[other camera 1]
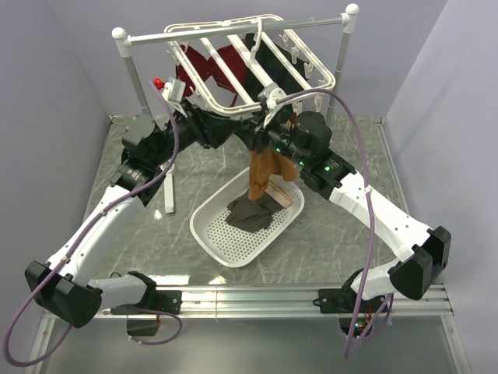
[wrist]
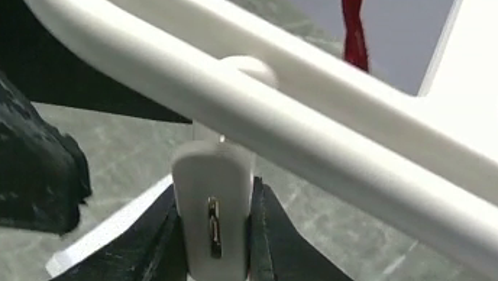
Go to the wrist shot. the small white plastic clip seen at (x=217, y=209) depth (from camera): 11.8 cm
